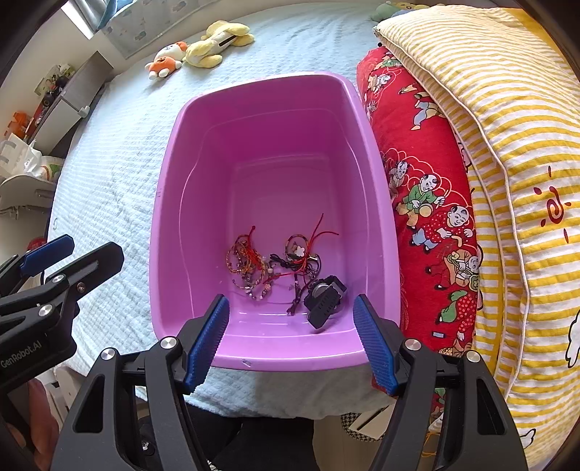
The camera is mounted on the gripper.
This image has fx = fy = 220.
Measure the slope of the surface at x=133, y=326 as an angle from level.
0 degrees
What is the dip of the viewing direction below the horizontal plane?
74 degrees
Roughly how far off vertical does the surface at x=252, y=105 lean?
7 degrees
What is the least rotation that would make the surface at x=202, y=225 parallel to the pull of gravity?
3 degrees
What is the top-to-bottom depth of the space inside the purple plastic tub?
17.8cm
